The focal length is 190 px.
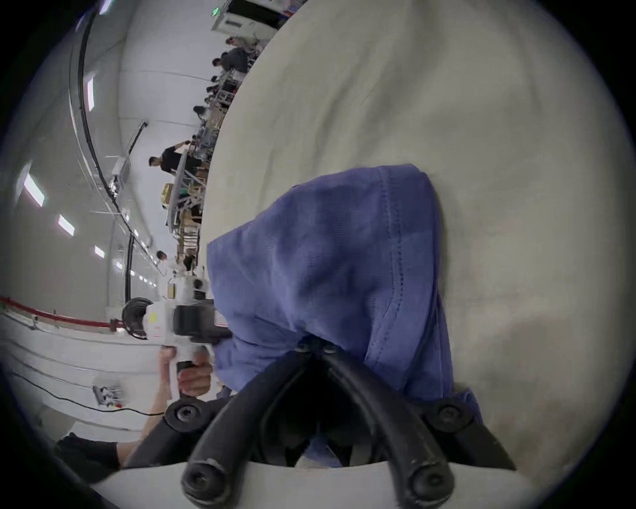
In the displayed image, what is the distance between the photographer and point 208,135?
4622mm

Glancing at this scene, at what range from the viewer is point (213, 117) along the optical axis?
363.2 cm

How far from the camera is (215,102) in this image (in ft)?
11.64

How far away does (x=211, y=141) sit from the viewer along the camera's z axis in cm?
489.3

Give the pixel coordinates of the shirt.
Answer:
[330,262]

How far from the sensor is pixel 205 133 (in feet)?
14.74
